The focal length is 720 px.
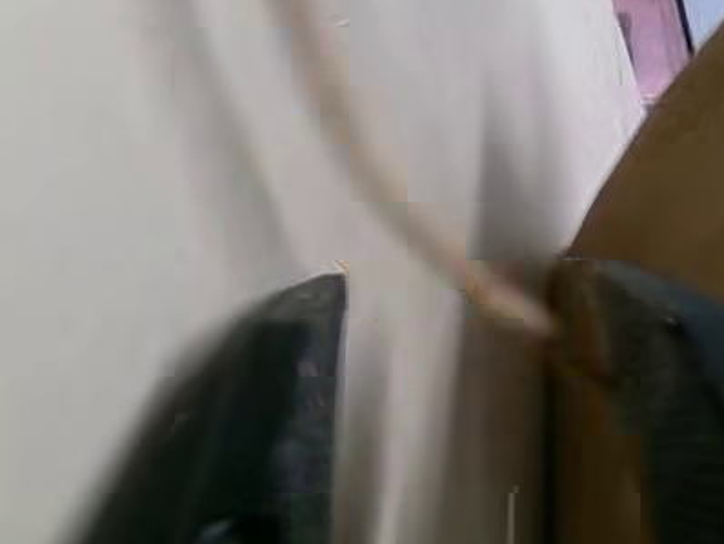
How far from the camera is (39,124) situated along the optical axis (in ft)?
0.263

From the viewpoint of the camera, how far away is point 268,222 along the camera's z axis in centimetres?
10.5

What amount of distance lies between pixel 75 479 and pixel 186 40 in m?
0.059

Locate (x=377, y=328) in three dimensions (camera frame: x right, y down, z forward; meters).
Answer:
(0.003, 0.010, 0.124)

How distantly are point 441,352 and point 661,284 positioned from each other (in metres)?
0.057

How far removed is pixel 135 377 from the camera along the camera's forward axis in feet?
0.266

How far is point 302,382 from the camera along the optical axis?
78 mm

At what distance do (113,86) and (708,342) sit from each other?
7.6 cm

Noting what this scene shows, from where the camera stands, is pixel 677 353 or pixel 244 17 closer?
pixel 677 353

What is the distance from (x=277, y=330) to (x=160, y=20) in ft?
0.152

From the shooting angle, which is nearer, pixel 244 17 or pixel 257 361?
pixel 257 361

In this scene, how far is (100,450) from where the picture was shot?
77 millimetres

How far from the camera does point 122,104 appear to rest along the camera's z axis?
0.296ft

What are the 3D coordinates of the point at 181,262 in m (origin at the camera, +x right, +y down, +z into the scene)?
(-0.022, -0.001, 0.089)

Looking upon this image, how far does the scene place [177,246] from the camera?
0.292ft

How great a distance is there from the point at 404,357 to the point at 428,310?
0.014 m

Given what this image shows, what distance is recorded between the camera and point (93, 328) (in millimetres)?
78

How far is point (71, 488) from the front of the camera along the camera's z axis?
74 mm

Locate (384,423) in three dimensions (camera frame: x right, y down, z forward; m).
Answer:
(0.004, 0.025, 0.121)
